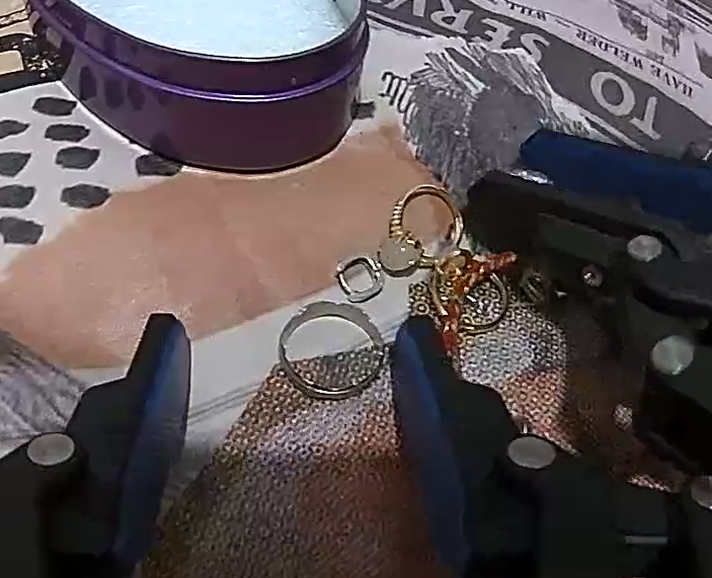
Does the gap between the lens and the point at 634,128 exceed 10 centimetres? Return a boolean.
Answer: true
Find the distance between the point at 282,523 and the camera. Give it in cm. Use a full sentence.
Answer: The camera sees the point at 282,523 at a depth of 10.9 centimetres.
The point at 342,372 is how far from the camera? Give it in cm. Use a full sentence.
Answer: The camera's distance to the point at 342,372 comes out to 13.2 centimetres.
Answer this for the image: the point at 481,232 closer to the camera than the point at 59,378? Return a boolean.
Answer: false
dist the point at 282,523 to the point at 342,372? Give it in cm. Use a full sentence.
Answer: In the real scene, the point at 282,523 and the point at 342,372 are separated by 3.6 centimetres, point to point.
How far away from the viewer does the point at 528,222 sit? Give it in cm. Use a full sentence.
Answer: In this image, the depth of the point at 528,222 is roughly 12.6 centimetres.
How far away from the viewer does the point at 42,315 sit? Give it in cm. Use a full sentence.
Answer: The range from the camera to the point at 42,315 is 11.8 centimetres.
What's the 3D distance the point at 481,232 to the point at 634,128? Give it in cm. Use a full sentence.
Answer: The vector from the point at 481,232 to the point at 634,128 has a length of 7.5 centimetres.
